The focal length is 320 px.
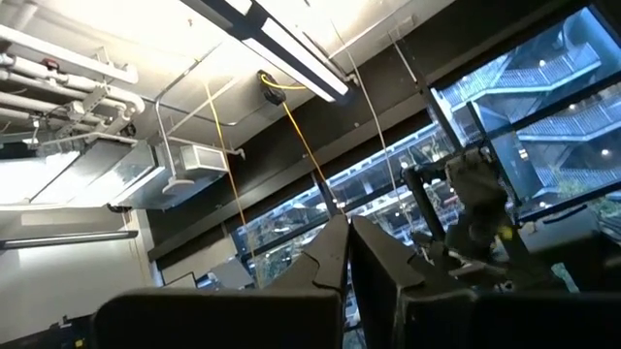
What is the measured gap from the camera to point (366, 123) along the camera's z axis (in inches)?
117.59

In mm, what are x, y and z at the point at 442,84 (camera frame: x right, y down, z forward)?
(1159, -834, 2794)

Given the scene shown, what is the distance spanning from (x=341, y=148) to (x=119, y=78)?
189.4 cm

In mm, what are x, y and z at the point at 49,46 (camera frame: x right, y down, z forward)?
(-1474, -740, 1741)

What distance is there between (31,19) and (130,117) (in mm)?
810

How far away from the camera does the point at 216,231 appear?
12.415 feet

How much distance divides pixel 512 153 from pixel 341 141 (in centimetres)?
154.2

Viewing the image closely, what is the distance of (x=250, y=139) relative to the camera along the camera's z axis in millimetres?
3576

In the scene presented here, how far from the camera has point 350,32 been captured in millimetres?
2628

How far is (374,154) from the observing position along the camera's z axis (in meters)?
3.148

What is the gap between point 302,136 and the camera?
3282 millimetres

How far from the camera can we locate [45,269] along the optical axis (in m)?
3.291

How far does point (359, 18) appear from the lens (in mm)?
2518

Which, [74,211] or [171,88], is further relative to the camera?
[74,211]

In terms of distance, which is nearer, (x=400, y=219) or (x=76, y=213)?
(x=400, y=219)

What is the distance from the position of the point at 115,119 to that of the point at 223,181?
58.43 inches

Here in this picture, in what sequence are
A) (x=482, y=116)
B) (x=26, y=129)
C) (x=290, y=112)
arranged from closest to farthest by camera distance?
(x=26, y=129) < (x=482, y=116) < (x=290, y=112)

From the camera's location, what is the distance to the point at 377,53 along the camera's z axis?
9.776 ft

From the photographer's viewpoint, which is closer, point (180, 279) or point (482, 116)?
point (482, 116)

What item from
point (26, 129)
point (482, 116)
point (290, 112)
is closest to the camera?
point (26, 129)

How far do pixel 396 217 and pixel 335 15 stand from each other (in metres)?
1.888

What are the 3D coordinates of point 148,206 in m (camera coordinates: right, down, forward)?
(-2.018, 0.355, 3.838)

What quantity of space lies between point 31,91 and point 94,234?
7.230ft
